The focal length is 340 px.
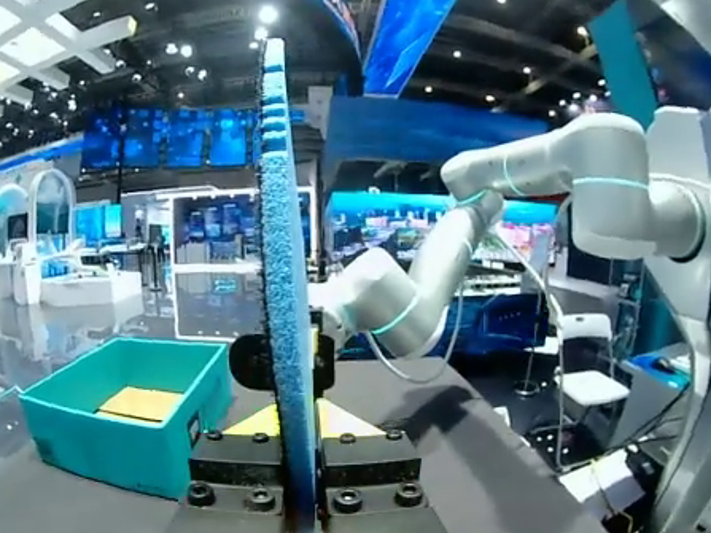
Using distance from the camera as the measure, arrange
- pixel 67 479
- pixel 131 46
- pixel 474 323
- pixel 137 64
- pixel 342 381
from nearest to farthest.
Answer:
pixel 67 479 → pixel 342 381 → pixel 474 323 → pixel 131 46 → pixel 137 64

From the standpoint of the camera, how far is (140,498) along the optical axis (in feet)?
1.095

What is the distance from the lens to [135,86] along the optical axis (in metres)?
4.531

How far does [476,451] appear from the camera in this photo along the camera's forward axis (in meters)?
0.535

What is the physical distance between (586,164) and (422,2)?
384.9 cm

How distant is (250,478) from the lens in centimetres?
6.6

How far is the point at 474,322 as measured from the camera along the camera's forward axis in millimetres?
2524

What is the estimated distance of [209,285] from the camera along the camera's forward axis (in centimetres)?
529.7

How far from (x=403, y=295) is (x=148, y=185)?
6.435 meters

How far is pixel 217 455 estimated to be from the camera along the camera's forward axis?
0.220 ft

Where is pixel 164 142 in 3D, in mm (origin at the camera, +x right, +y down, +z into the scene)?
(-3538, -2406, 5324)

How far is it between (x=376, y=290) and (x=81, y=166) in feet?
23.552

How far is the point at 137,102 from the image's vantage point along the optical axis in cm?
505.5

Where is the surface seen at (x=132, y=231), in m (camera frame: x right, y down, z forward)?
(-4.128, -0.700, 5.285)

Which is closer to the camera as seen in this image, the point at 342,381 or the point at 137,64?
the point at 342,381

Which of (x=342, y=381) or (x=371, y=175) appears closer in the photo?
(x=342, y=381)

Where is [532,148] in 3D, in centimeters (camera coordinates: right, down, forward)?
(29.5, -19.4, 47.8)

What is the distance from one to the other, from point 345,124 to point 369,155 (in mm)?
310

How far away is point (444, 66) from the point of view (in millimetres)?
4805

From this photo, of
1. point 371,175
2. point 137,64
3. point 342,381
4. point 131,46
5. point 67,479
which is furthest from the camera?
point 137,64

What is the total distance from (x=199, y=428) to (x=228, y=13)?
16.454 feet

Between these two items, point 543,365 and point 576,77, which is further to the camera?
point 576,77

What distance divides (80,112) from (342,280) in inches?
301.97
